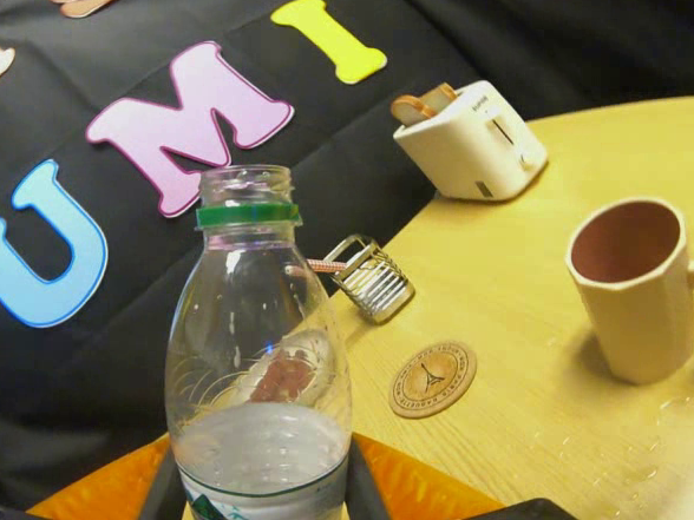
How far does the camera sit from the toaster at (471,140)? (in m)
Around 0.476m.
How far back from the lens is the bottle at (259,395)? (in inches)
Looks like 3.6in.
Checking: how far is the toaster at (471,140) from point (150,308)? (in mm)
That's roughly 636mm.
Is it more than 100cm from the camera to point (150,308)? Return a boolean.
False
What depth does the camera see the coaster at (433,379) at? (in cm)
The camera is 32.5cm from the coaster at (433,379).
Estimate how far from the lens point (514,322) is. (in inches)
About 12.9in.
